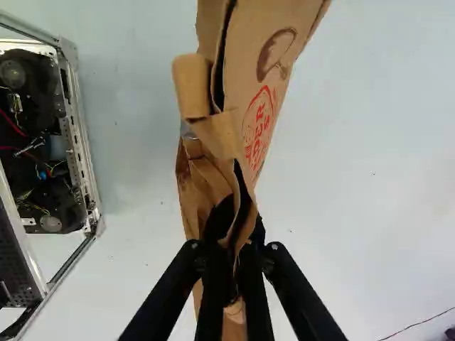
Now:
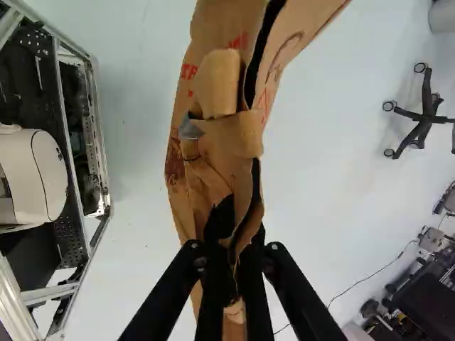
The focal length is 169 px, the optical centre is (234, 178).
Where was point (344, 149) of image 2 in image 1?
[412, 159]
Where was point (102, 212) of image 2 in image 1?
[88, 229]
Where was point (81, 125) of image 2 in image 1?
[59, 128]
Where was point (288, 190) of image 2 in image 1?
[326, 211]
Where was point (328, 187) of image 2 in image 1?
[385, 210]
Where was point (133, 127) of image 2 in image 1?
[127, 129]
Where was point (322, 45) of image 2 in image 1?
[386, 12]
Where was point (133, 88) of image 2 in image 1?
[125, 82]
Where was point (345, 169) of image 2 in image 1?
[412, 186]
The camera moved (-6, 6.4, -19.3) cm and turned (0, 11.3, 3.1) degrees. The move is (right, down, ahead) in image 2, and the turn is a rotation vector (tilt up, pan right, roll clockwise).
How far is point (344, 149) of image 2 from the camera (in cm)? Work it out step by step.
In image 1: (412, 159)
Lens distortion: too large to triangulate
Depth by eye ≈ 116.5 cm
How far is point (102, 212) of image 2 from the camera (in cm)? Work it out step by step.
In image 1: (88, 229)
Lens distortion: small
With the camera's turn undone = (88, 229) rotated by (0, -11.3, -3.1) degrees = (21, 251)
Disparity in x = 21 − 102 = -81 px
Pixels from centre = 21 − 234 = -213 px
Depth = (focal length × move right − pixels from centre × move ahead) / disparity = (169 × (-6) − (-213) × (-19.3)) / (-81) = (-1014 − 4110.9) / (-81) = -5124.9 / (-81) = 63.3 cm
